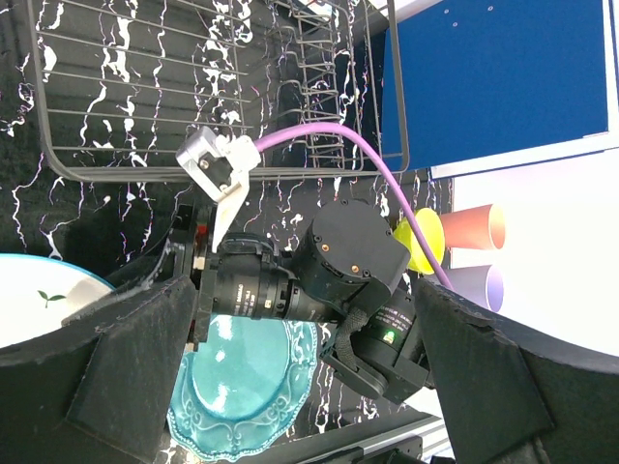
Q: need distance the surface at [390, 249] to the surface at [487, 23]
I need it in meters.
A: 0.49
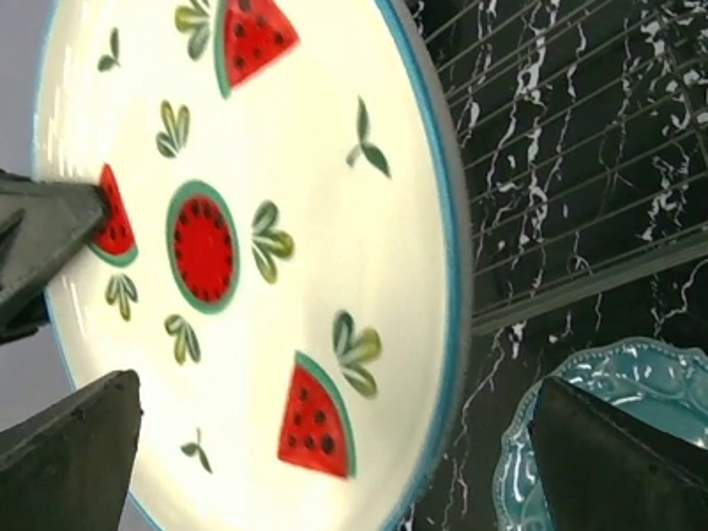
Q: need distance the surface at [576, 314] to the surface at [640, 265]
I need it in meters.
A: 0.06
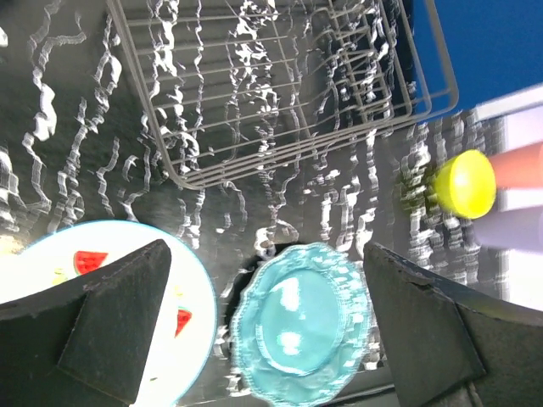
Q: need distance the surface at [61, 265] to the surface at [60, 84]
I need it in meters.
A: 0.18
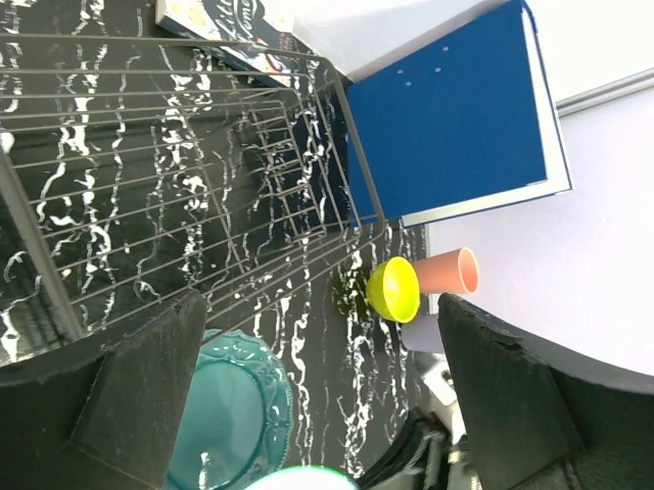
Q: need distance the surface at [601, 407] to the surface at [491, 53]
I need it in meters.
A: 0.62
